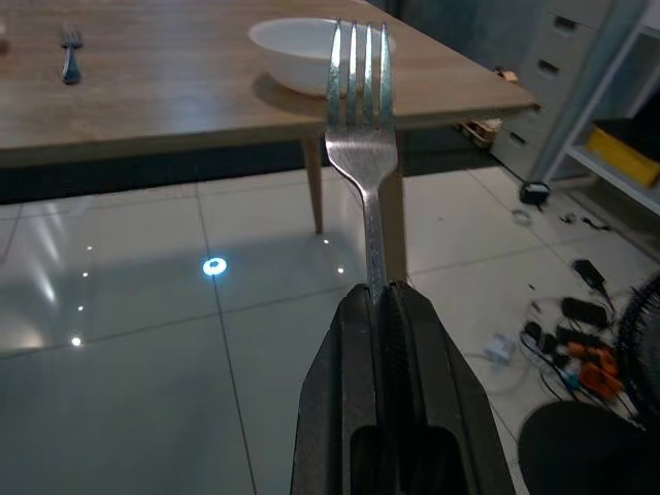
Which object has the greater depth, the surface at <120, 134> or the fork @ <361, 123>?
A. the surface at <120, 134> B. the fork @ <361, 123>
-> A
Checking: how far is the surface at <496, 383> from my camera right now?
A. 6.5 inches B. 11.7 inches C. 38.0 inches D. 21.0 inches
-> C
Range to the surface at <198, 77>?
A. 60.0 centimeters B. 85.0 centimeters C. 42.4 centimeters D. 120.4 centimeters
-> C
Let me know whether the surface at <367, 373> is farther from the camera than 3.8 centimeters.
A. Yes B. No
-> A
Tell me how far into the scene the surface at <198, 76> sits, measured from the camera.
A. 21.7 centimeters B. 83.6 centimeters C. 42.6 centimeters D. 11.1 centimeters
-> C
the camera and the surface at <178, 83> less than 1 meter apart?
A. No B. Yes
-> B
